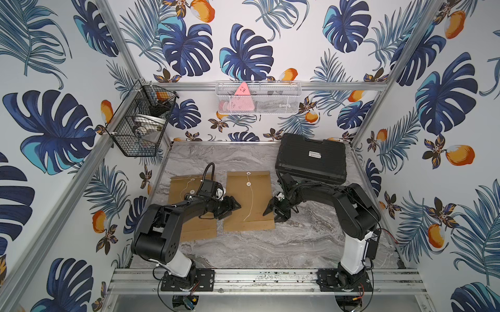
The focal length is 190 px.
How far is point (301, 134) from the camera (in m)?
1.239
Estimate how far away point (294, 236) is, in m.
0.876
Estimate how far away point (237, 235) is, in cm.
87.8
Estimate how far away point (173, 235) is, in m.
0.466
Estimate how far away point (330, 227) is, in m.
0.903
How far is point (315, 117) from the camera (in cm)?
113.4
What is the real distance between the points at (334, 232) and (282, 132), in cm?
64.1
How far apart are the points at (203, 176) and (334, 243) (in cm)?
63.8
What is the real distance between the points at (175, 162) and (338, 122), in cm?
100.5
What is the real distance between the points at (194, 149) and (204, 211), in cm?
62.5
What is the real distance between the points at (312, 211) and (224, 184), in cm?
46.7
